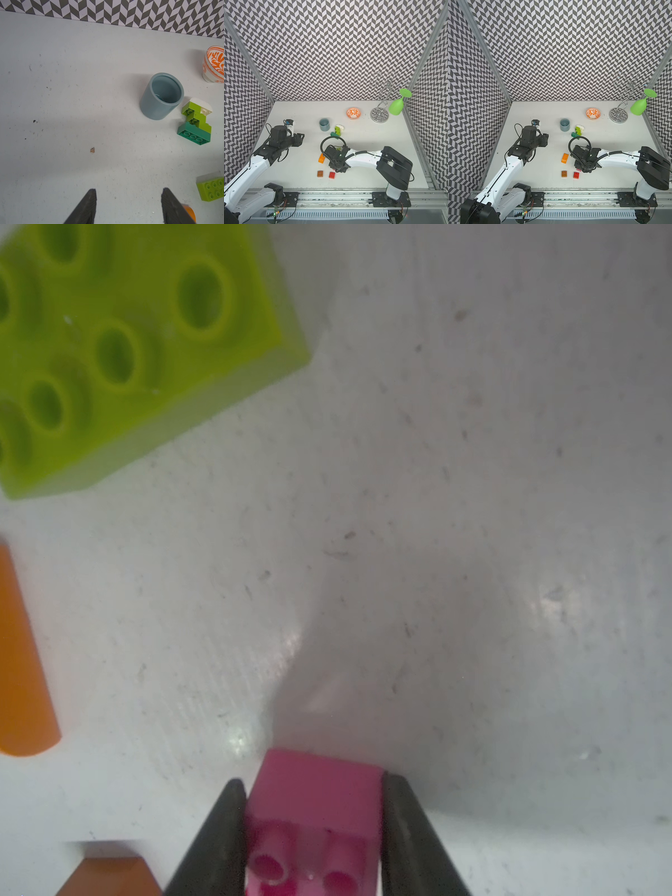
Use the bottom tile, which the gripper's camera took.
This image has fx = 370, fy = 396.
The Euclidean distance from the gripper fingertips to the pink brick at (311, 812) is 1.5 centimeters.
